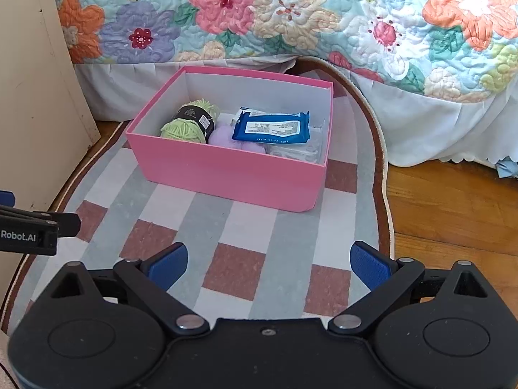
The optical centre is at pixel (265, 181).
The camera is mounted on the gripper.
Could you estimate the x, y, z coordinates of the blue wipes pack relative to the camera? I'd like them in cm, and the axes are x right, y down, z forward.
Answer:
(0.7, -9.4, 43.3)
Determine the 3D coordinates of the green yarn ball in the camera frame, defined as x right, y down, z forward, and express them in cm.
Answer:
(-13.3, -8.7, 39.6)
